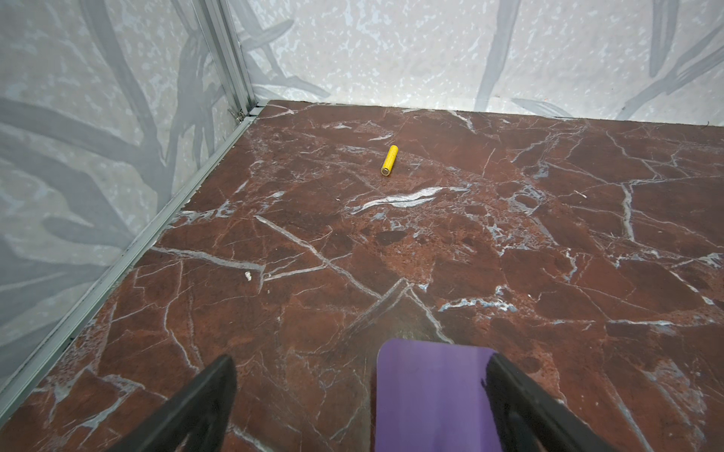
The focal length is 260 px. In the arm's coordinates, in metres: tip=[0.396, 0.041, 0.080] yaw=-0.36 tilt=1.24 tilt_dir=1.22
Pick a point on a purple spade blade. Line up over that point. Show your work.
Purple spade blade: at (433, 405)
Where the gripper would land: (361, 412)
Offset right in the picture ≈ 0.037 m
Offset up in the picture ≈ -0.001 m
Picture right, in the arm's axes = (cos(yaw), sin(yaw)) = (cos(-0.36), sin(-0.36)) = (0.936, -0.352)
Picture up, in the arm's axes = (-sin(yaw), cos(yaw)) = (0.352, 0.936)
Move = offset right × picture right + offset up × picture up = 0.037 × (0.936, -0.352) + (-0.001) × (0.352, 0.936) = (0.034, -0.014) m
Goal = tip + move = (0.396, 0.041) + (0.034, -0.014) = (0.430, 0.027) m
Length of the move = √(0.034² + (-0.014)²) = 0.037 m
Lined up before the move (within 0.02 m)? 0.037 ≥ 0.02, so no
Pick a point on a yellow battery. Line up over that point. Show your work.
Yellow battery: at (388, 164)
Where the gripper would land: (361, 412)
Offset right in the picture ≈ 0.033 m
Offset up in the picture ≈ 0.211 m
Picture right, in the arm's axes = (cos(yaw), sin(yaw)) = (cos(-0.36), sin(-0.36)) = (0.936, -0.352)
Picture up, in the arm's axes = (-sin(yaw), cos(yaw)) = (0.352, 0.936)
Move = offset right × picture right + offset up × picture up = 0.033 × (0.936, -0.352) + 0.211 × (0.352, 0.936) = (0.105, 0.186) m
Goal = tip + move = (0.396, 0.041) + (0.105, 0.186) = (0.501, 0.227) m
Length of the move = √(0.105² + 0.186²) = 0.214 m
Lined up before the move (within 0.02 m)? 0.214 ≥ 0.02, so no
